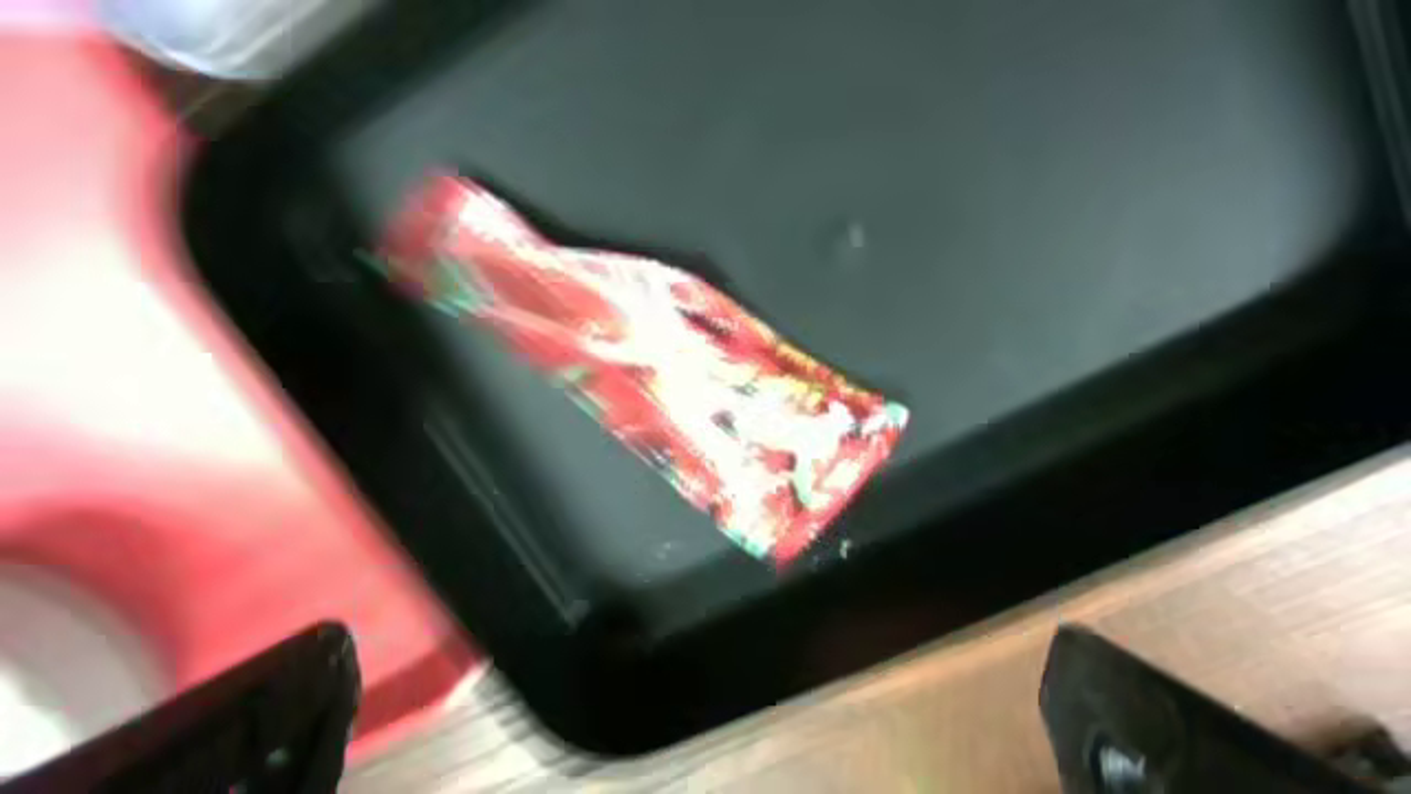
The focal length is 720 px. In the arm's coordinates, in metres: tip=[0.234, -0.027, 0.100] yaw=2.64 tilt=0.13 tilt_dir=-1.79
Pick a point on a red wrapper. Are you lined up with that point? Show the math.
Red wrapper: pixel (660, 378)
Spot straight below the gripper: (713, 412)
Gap right in the picture ≈ -0.014 m
Gap up in the picture ≈ 0.008 m
Picture right, in the arm's axes = (cos(yaw), sin(yaw)) = (cos(2.64), sin(2.64)) = (-0.877, 0.481)
Picture up, in the arm's axes = (-sin(yaw), cos(yaw)) = (-0.481, -0.877)
Move = gap right × picture right + gap up × picture up = -0.014 × (-0.877, 0.481) + 0.008 × (-0.481, -0.877) = (0.008, -0.014) m
Goal = tip + move = (0.234, -0.027) + (0.008, -0.014) = (0.242, -0.041) m
Distance to move = √(0.008² + (-0.014)²) = 0.016 m
Lined up (within 0.02 m)? 0.016 < 0.02, so yes
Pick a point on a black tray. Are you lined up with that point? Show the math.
Black tray: pixel (1037, 199)
Spot straight below the gripper: (713, 412)
Gap right in the picture ≈ 0.078 m
Gap up in the picture ≈ 0.055 m
Picture right, in the arm's axes = (cos(yaw), sin(yaw)) = (cos(2.64), sin(2.64)) = (-0.877, 0.481)
Picture up, in the arm's axes = (-sin(yaw), cos(yaw)) = (-0.481, -0.877)
Move = gap right × picture right + gap up × picture up = 0.078 × (-0.877, 0.481) + 0.055 × (-0.481, -0.877) = (-0.095, -0.011) m
Goal = tip + move = (0.234, -0.027) + (-0.095, -0.011) = (0.139, -0.038) m
Distance to move = √((-0.095)² + (-0.011)²) = 0.096 m
Lined up (within 0.02 m)? 0.096 ≥ 0.02, so no
